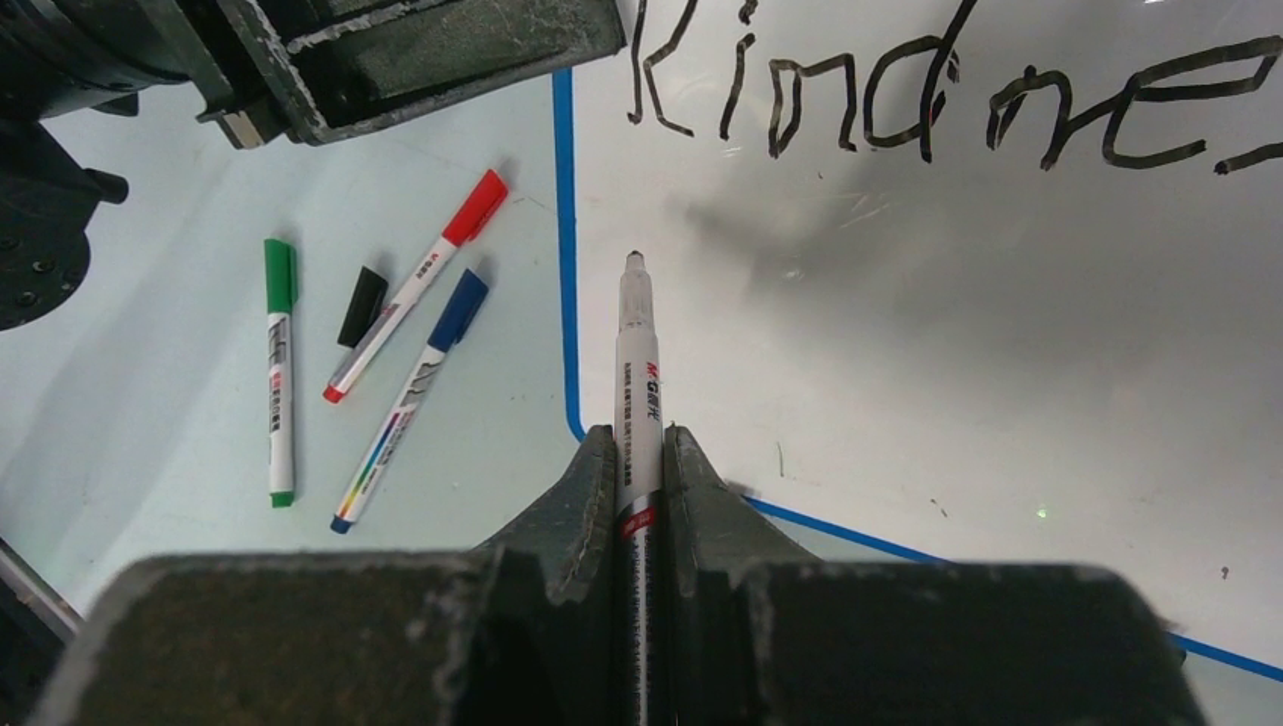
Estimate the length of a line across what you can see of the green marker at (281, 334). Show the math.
Real size ≈ 14.0 cm
Edge pixels: (280, 240), (285, 505)
Size in pixels = √((285 - 280)² + (505 - 240)²) = 265 px
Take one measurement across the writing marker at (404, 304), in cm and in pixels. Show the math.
Real size ≈ 14.1 cm
Edge pixels: (331, 401), (501, 178)
Size in pixels = √((501 - 331)² + (401 - 178)²) = 280 px
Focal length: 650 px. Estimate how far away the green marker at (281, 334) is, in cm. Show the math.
Distance = focal length × real size / size in pixels = 650 × 14.0 / 265 = 34.3 cm
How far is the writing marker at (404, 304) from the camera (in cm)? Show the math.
Distance = focal length × real size / size in pixels = 650 × 14.1 / 280 = 32.7 cm
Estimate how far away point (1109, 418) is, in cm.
18.9
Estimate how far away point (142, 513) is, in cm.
34.4
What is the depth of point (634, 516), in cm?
11.3
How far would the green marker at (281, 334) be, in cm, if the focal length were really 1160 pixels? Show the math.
Distance = focal length × real size / size in pixels = 1160 × 14.0 / 265 = 61.3 cm
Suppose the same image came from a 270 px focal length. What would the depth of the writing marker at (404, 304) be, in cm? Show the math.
Distance = focal length × real size / size in pixels = 270 × 14.1 / 280 = 13.6 cm
